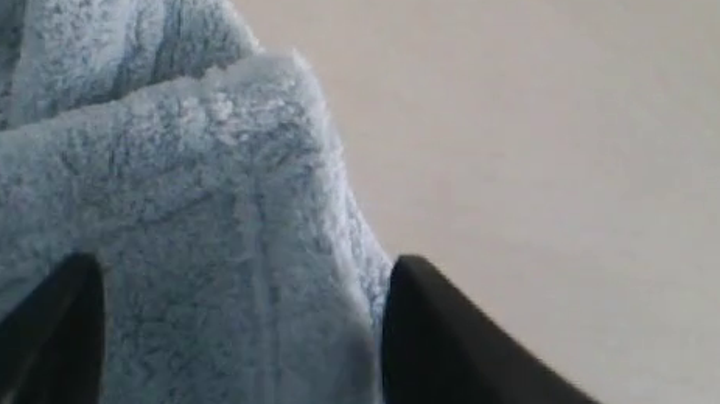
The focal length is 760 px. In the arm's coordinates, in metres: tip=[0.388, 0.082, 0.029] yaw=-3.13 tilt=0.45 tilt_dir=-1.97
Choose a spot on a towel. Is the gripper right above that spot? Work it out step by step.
Towel: at (224, 230)
Spot straight below the gripper: (235, 294)
Offset right in the picture ≈ -0.002 m
Offset up in the picture ≈ 0.010 m
Picture right, in the arm's axes = (cos(yaw), sin(yaw)) = (cos(-3.13), sin(-3.13)) = (-1.000, -0.012)
Picture up, in the arm's axes = (-sin(yaw), cos(yaw)) = (0.012, -1.000)
Move = offset right × picture right + offset up × picture up = -0.002 × (-1.000, -0.012) + 0.010 × (0.012, -1.000) = (0.002, -0.010) m
New position = tip + move = (0.388, 0.082) + (0.002, -0.010) = (0.390, 0.072) m
Length of the move = √(0.002² + (-0.010)²) = 0.010 m
Lined up (within 0.02 m)? 0.010 < 0.02, so yes
